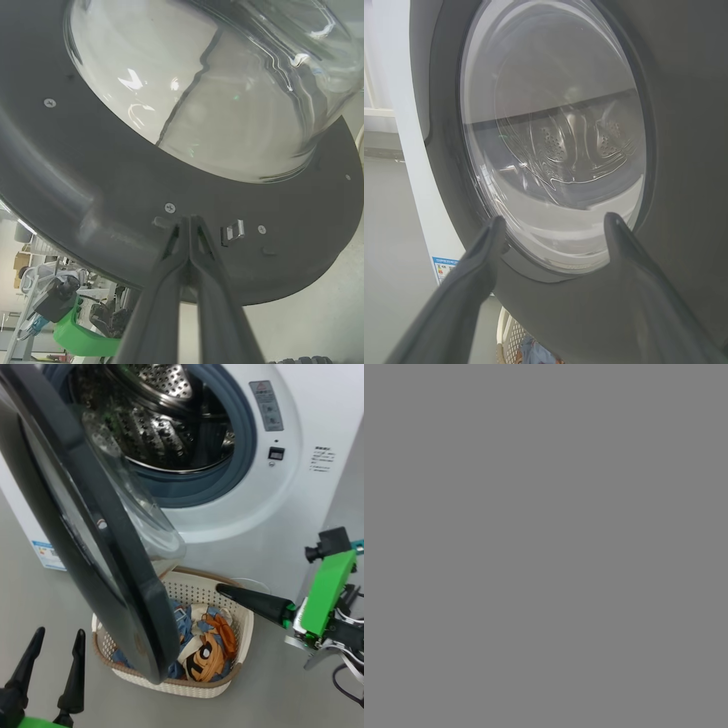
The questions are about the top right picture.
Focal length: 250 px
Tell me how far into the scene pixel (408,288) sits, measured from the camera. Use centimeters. 65.8
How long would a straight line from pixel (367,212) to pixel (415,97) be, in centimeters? 79.4
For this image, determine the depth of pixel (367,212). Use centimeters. 97.2
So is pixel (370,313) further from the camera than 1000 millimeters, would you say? No.
